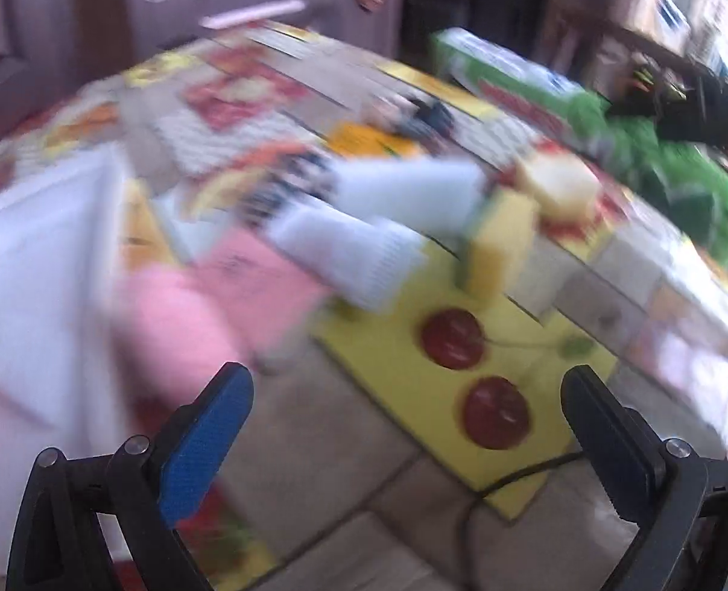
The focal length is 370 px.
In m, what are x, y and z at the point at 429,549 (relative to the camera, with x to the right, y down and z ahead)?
(0.025, 0.111, 0.132)

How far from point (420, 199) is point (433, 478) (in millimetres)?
154

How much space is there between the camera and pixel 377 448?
0.161m

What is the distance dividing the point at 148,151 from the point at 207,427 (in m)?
0.338

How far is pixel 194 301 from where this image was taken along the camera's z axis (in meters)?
0.145

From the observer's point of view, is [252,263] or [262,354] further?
[252,263]

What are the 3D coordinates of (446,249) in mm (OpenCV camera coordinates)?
(54, -30, 236)

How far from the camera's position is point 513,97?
51.0cm

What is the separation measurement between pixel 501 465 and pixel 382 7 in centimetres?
119.5

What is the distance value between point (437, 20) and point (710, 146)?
1822 mm

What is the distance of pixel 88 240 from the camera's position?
0.229 m

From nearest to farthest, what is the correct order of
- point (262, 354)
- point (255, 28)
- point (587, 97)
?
point (262, 354), point (587, 97), point (255, 28)

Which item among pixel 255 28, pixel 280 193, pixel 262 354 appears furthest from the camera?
pixel 255 28

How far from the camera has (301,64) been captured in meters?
0.409

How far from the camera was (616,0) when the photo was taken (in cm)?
113.7

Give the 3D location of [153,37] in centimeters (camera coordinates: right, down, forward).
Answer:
(-51.8, -57.9, 60.6)

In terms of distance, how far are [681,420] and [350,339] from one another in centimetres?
21.0

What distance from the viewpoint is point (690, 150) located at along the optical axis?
333 millimetres

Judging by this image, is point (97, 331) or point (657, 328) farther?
point (657, 328)

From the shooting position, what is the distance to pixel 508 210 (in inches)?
7.87

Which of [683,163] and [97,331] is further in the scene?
[683,163]

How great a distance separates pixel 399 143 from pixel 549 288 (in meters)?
0.149

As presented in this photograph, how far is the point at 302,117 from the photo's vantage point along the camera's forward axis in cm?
33.5
